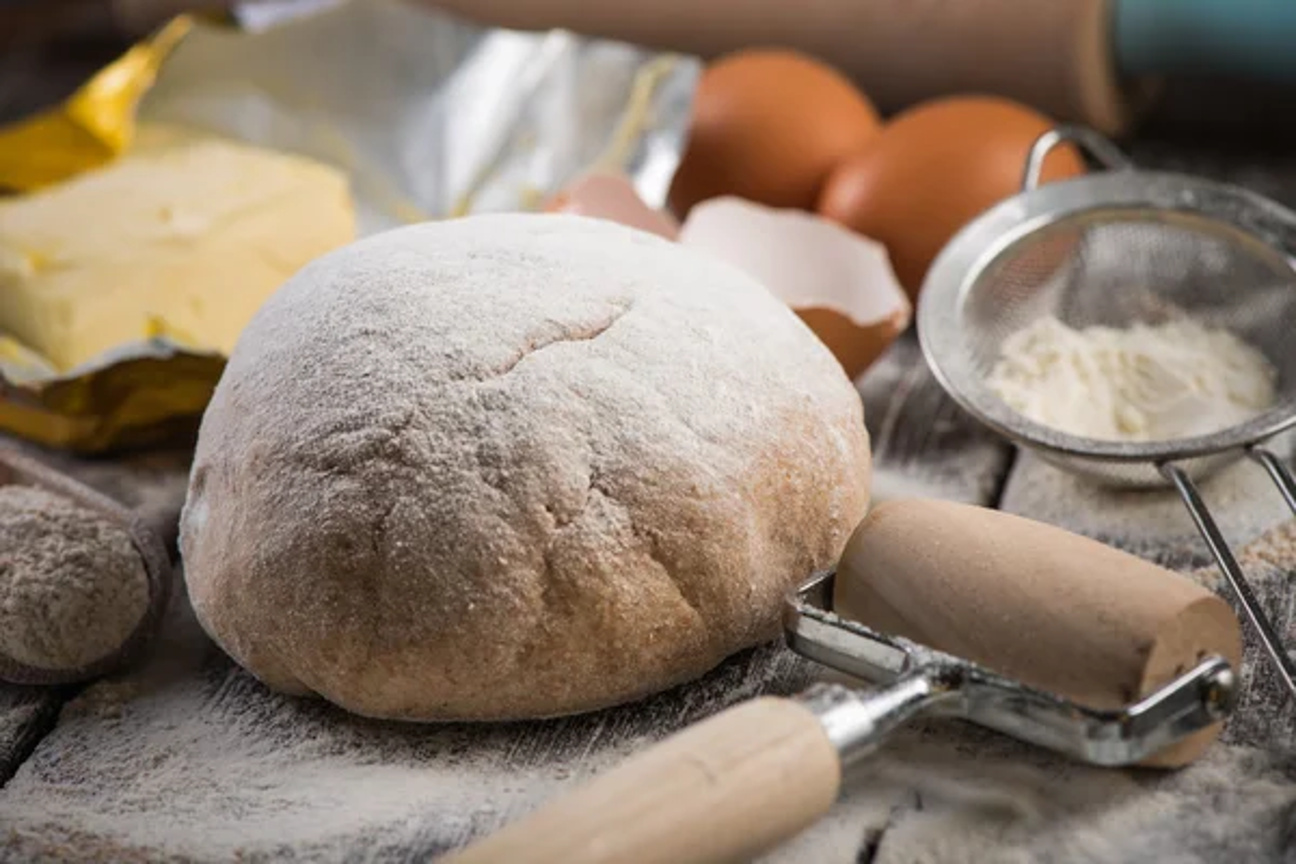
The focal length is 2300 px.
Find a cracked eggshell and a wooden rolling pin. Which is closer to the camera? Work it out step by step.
Cracked eggshell: at (811, 273), depth: about 54.4 cm
Wooden rolling pin: at (1033, 605), depth: about 41.2 cm
Depths: 41.2 < 54.4
Closer to the camera: wooden rolling pin
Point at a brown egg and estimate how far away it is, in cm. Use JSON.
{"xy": [938, 176], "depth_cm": 57.0}
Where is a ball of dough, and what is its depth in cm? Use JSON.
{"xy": [513, 474], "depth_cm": 42.2}
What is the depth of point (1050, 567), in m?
0.42
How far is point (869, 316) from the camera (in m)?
0.53
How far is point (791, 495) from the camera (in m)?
0.44
